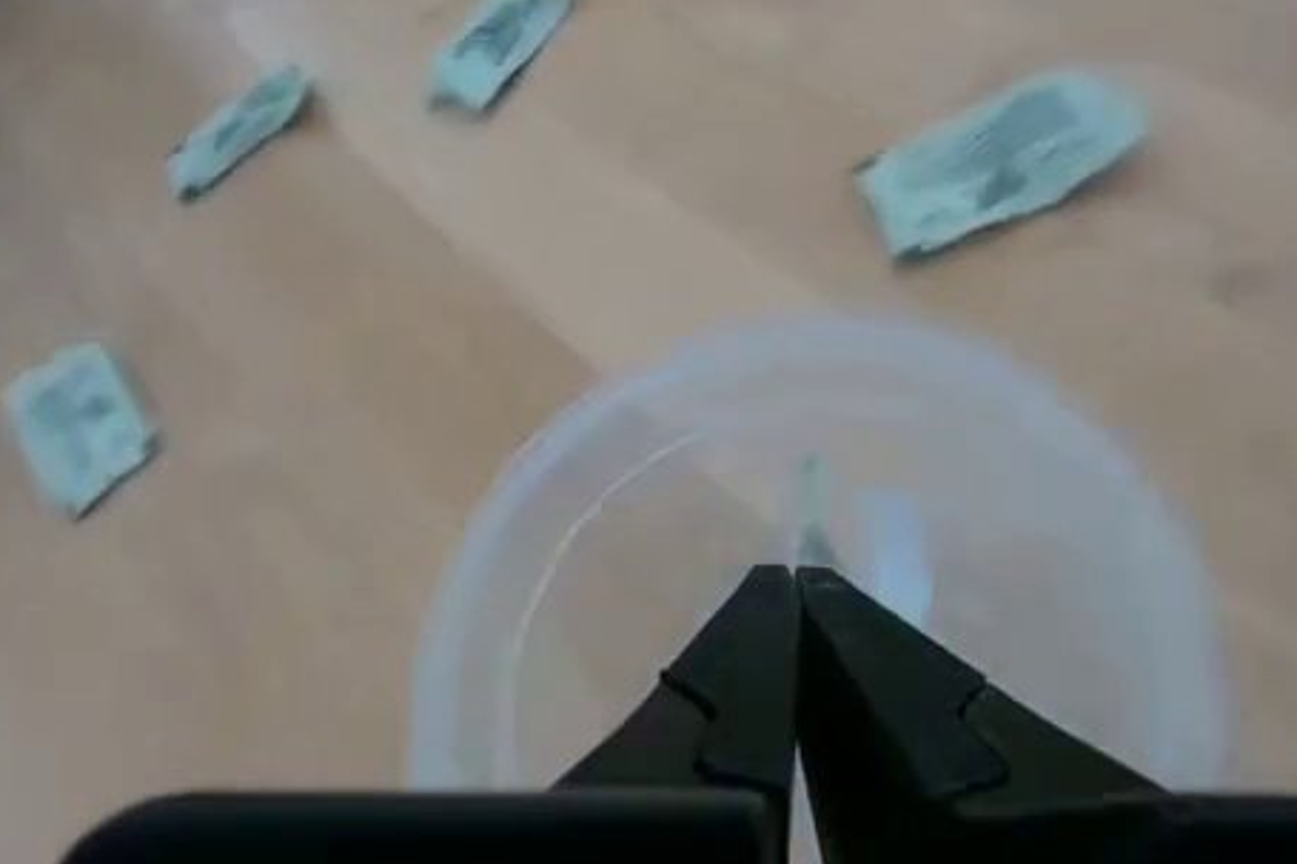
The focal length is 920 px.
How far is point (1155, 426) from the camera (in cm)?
17.1
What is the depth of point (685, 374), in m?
0.207
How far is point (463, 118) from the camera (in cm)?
27.9
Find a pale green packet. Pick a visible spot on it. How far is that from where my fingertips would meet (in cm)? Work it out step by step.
Where the fingertips would meet: pixel (786, 601), depth: about 10.9 cm
Pale green packet: pixel (987, 166), depth: about 20.7 cm
Ahead = object depth - fingertip depth = 20.7 - 10.9 = 9.8 cm
Right of the fingertips: about 5.5 cm
Down from the fingertips: about -8.1 cm
Total distance = sqrt(ahead^2 + right^2 + down^2) = sqrt(9.8^2 + 5.5^2 + (-8.1)^2) = 13.9 cm
